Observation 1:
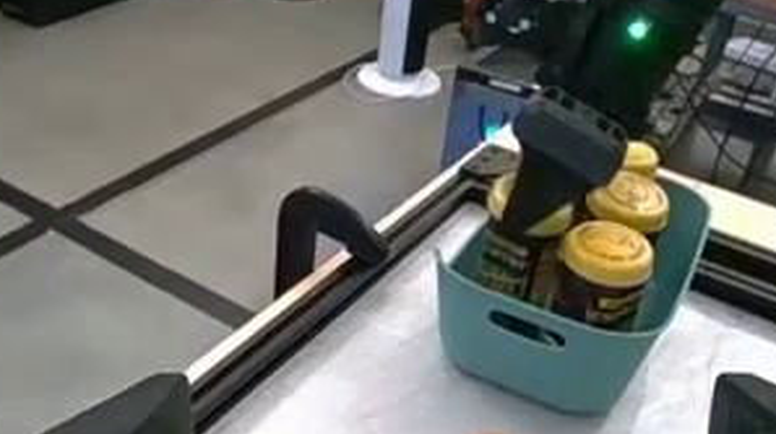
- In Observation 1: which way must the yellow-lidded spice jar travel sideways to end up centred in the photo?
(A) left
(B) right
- (A) left
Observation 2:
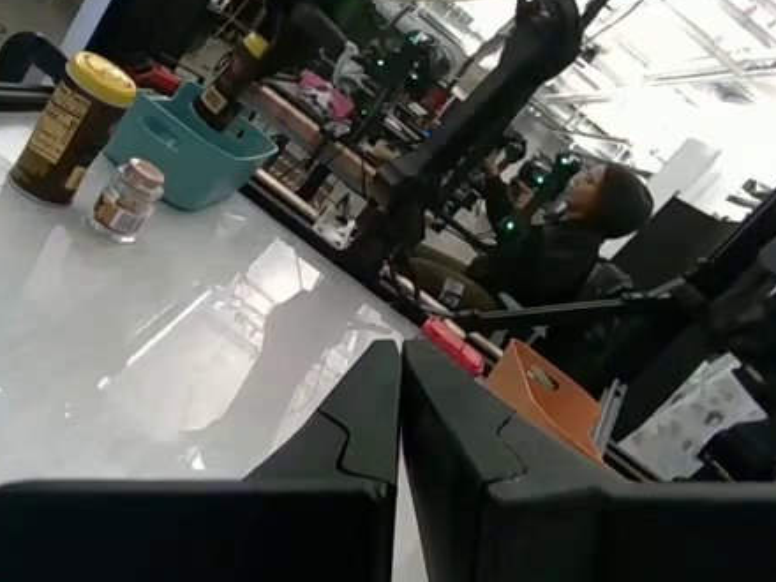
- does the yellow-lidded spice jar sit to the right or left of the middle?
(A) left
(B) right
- (A) left
